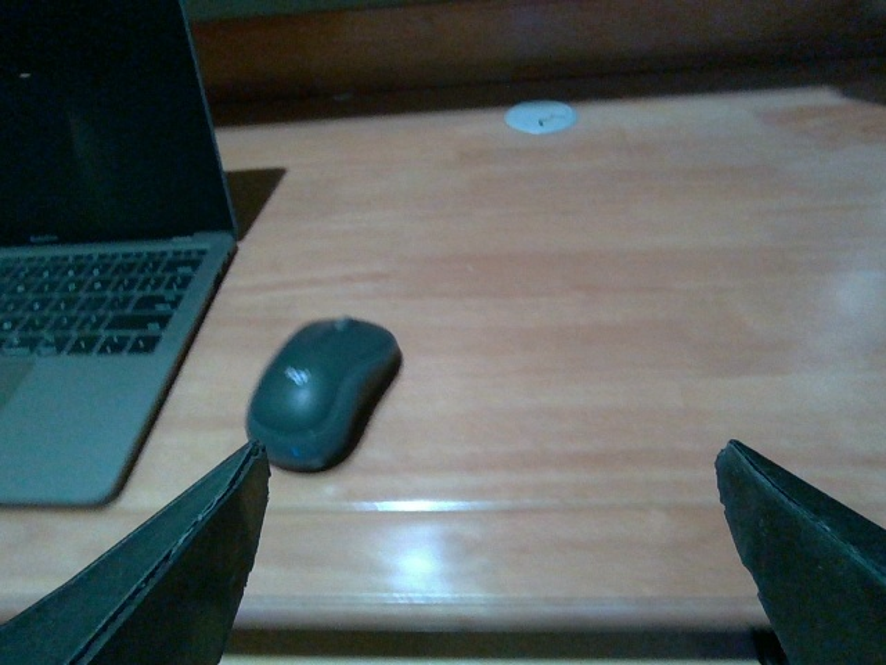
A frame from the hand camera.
Prompt: Does the mouse measure narrower than 30mm?
Response: no

Prompt: Which 3D move takes the mouse located at (321, 392) to the laptop located at (83, 319), stated as camera left/right, up/down and forward/back distances? Answer in millimetres.
Response: 171mm to the left, 38mm up, 84mm forward

